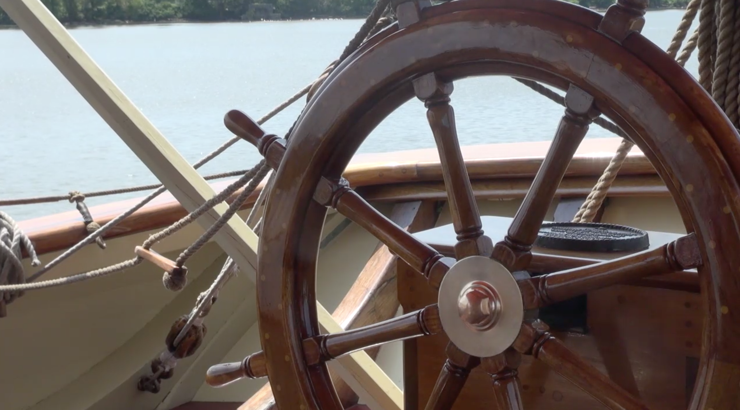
narrower than 0.23 feet, the brass hub cap? True or false?
Answer: False
How far back from the lens is the round black cover? No need to be exact.
Answer: 7 feet
Estimate how far from the lens the brass hub cap is. No need to be exact.
Answer: 6 feet
